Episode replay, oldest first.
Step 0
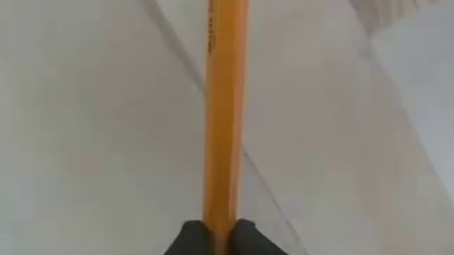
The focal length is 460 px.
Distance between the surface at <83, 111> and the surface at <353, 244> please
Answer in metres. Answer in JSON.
{"value_m": 0.092}
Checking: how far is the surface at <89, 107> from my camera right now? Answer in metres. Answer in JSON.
{"value_m": 0.134}
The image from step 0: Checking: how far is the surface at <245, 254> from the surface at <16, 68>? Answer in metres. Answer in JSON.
{"value_m": 0.091}
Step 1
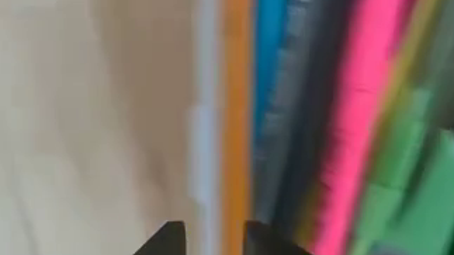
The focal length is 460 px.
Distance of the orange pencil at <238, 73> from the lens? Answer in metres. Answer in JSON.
{"value_m": 0.146}
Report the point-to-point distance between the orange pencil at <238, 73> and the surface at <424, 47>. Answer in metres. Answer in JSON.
{"value_m": 0.052}
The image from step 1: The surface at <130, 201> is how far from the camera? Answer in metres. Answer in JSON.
{"value_m": 0.157}
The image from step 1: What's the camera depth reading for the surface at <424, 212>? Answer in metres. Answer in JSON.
{"value_m": 0.135}
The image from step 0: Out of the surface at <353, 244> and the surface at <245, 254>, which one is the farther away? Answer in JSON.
{"value": "surface at <353, 244>"}
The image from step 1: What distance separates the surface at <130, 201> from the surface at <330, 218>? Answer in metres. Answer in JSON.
{"value_m": 0.068}
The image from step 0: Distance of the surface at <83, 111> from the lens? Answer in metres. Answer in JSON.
{"value_m": 0.134}
